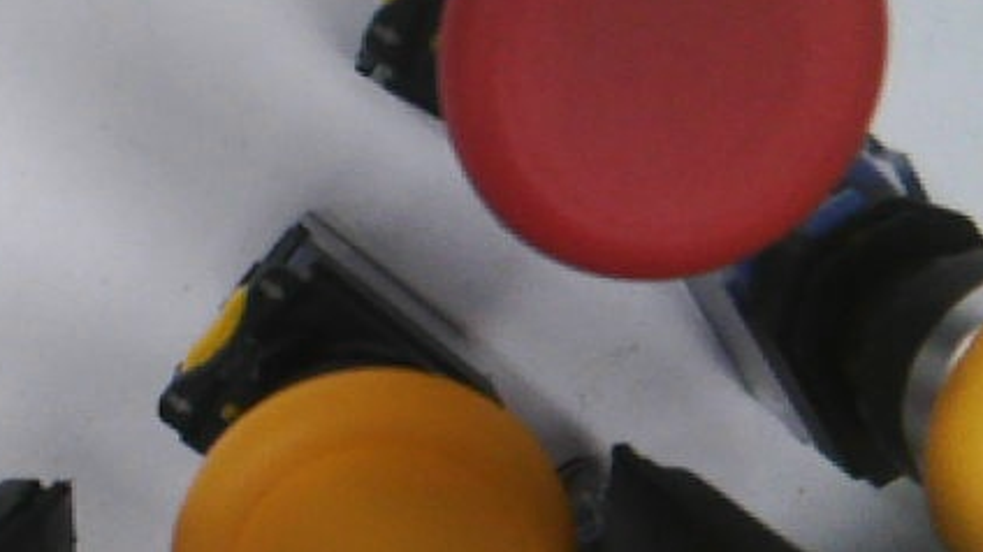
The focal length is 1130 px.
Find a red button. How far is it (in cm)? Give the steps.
Position in the image: (664, 38)
Opposite edges: (439, 47), (884, 47)
Size in the image = 884 - 439 = 445 px
Actual size ≈ 3.8 cm
Depth = focal length * actual size / size in the image = 1130 * 3.8 / 445 = 9.6 cm
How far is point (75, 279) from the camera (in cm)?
17.4
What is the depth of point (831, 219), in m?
0.147
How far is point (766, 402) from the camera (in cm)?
18.1
